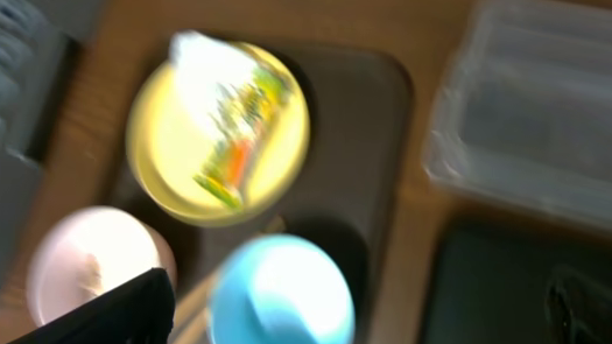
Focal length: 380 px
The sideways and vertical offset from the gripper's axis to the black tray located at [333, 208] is 19 mm left and 122 mm down.
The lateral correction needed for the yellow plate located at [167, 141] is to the left.
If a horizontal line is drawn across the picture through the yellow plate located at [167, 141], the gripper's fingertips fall below it.
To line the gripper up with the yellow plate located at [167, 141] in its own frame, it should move 196 mm left and 74 mm down.
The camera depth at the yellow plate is 396 mm.
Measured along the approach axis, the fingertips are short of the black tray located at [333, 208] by 243 mm.
